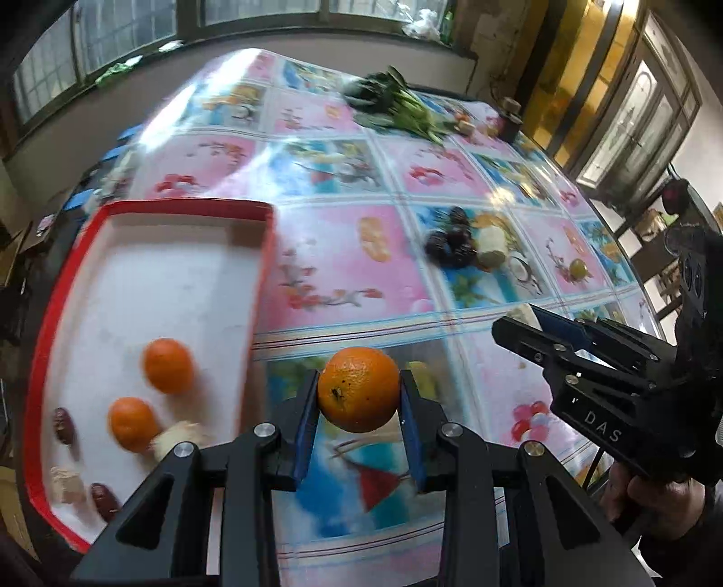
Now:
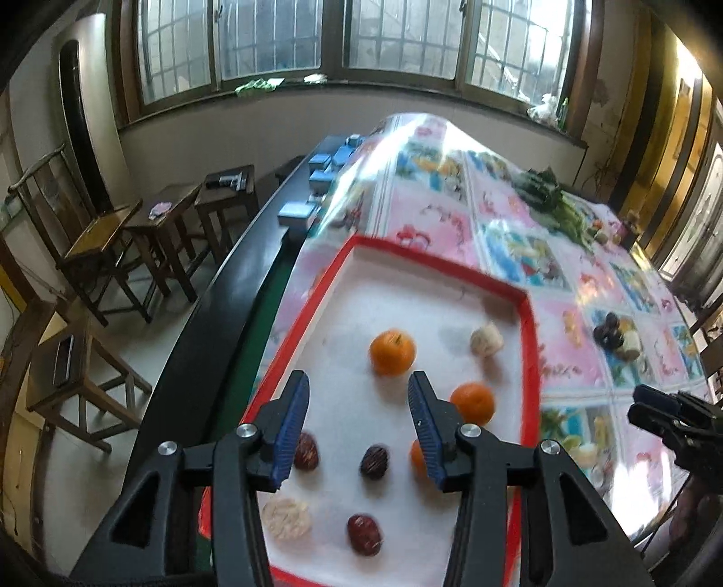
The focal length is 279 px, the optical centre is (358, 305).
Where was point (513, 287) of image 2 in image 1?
[256, 203]
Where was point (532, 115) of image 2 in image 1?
[408, 32]
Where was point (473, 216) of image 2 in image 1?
[262, 137]
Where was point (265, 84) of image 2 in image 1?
[122, 66]
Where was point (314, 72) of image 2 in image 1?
[169, 41]
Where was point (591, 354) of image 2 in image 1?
[408, 267]
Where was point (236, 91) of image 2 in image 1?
[97, 83]
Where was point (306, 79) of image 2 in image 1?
[161, 49]
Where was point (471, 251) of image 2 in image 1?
[245, 176]
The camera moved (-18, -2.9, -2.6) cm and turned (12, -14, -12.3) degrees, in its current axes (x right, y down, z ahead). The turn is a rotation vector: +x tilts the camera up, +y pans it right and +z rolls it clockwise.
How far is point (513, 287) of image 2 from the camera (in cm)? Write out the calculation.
In image 1: (256, 203)
Lens distortion: too large to triangulate
Depth ≈ 25.9 cm
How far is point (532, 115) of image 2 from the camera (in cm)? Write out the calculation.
In image 1: (408, 32)
Lens distortion: too large to triangulate
Depth ≈ 94.3 cm
